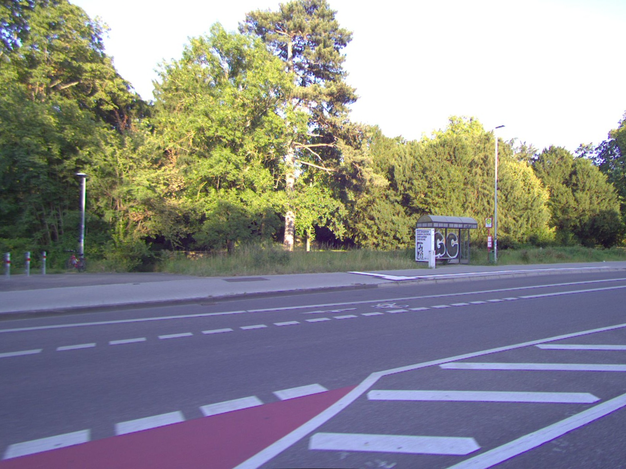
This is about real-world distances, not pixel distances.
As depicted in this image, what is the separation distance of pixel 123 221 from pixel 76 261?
3.55 m

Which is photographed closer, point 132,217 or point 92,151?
point 92,151

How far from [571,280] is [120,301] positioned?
14836mm

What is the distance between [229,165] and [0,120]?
37.3ft

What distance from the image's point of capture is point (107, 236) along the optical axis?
70.2ft

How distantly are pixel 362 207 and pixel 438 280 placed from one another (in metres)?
44.0

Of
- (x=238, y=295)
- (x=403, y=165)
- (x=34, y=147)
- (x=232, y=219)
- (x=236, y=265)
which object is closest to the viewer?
(x=238, y=295)

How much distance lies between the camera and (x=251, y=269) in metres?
16.7

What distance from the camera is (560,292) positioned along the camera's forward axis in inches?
418

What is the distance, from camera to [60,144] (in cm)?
1957

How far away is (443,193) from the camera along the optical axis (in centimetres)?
4862

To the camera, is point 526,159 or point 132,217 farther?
point 526,159

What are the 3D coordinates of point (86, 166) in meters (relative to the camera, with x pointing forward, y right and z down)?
(21.05, -12.22, -3.51)

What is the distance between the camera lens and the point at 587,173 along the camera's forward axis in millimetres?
54726

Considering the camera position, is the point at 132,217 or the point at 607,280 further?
the point at 132,217

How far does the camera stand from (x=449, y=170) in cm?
4786

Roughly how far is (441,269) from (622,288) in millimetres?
6677

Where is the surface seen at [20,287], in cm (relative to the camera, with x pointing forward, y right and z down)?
(1120, -840, 148)

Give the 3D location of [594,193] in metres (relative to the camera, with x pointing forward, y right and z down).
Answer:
(52.78, 39.02, -5.46)

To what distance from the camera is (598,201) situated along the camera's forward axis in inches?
2085

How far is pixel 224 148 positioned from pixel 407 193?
116 feet

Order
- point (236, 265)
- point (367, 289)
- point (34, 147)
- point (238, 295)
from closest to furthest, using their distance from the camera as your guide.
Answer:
point (238, 295)
point (367, 289)
point (236, 265)
point (34, 147)

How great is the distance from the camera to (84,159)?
20.8 m
